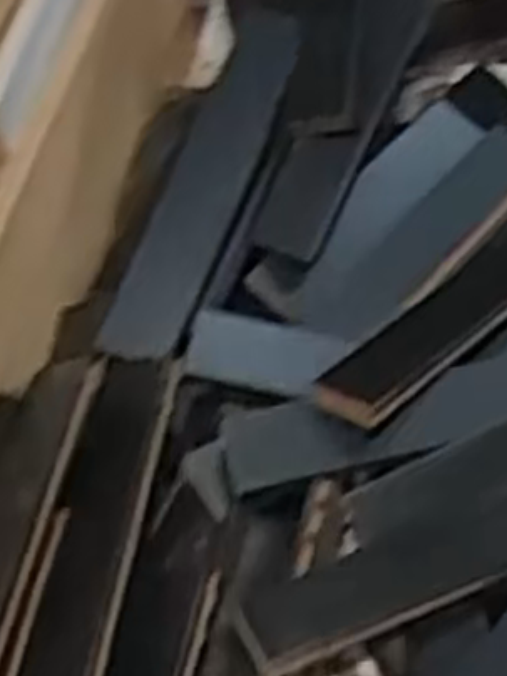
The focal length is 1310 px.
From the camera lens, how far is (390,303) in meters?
0.746

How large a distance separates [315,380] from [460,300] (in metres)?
0.104

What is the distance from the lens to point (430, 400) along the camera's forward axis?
0.656 meters

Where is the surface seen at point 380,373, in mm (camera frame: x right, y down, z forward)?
(65, 18, 659)

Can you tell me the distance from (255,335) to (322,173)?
0.372ft

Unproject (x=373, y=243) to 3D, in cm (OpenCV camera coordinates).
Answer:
(6.9, -5.4, 74.7)

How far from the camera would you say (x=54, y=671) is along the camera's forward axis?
0.626m

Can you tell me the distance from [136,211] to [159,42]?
20.8 centimetres

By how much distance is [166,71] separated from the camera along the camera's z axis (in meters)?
0.959

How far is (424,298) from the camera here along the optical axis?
71.6 centimetres

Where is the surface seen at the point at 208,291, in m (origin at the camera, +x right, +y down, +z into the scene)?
(-0.025, -0.026, 0.744)

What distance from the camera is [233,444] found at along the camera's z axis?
655 mm

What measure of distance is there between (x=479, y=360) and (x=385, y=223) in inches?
4.35

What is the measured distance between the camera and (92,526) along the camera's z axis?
0.675m

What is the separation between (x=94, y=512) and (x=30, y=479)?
49 mm

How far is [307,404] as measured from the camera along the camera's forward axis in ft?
2.154

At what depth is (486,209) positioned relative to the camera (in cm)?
76.3
